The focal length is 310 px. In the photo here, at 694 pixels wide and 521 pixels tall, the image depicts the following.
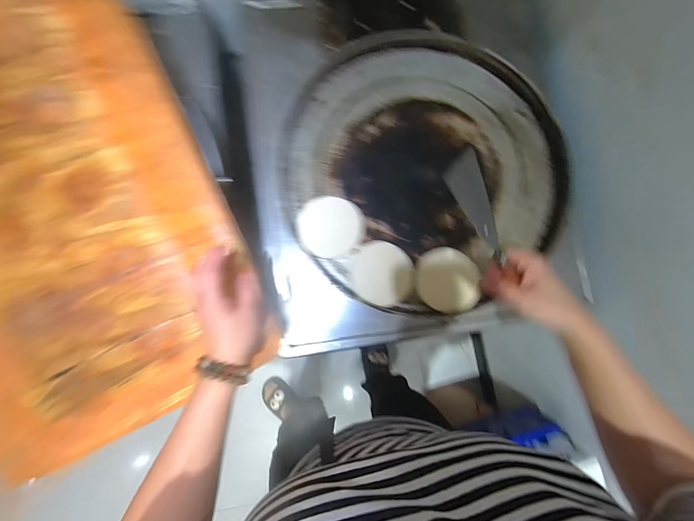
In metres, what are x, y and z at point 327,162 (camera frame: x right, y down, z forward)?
(-0.037, -0.186, 0.597)

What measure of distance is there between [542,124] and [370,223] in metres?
0.390

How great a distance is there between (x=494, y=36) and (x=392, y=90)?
16.06 inches

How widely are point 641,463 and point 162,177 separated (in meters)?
0.695

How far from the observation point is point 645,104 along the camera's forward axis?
1.611ft

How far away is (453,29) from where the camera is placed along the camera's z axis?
68.0 cm

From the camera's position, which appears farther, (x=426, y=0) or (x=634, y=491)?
(x=426, y=0)

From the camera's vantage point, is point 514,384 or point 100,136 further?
point 514,384

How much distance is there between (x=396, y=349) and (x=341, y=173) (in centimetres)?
94.4

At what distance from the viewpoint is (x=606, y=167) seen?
0.573 m

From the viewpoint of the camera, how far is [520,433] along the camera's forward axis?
34.17 inches

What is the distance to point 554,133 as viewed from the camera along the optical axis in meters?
0.593

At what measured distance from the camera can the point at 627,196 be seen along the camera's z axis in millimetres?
531

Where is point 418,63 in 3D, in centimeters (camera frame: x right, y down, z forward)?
(14.7, -40.4, 64.2)

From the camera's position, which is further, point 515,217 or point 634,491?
point 515,217

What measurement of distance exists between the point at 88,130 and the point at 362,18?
1.887 ft

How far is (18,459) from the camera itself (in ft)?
1.443

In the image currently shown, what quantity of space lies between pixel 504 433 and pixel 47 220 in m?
1.090

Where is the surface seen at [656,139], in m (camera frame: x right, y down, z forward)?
(0.456, -0.179, 0.461)

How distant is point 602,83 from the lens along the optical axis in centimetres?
58.5

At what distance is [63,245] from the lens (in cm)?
45.7

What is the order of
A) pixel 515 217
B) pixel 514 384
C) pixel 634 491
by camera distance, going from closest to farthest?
pixel 634 491 < pixel 515 217 < pixel 514 384

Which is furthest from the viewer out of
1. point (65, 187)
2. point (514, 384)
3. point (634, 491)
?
point (514, 384)
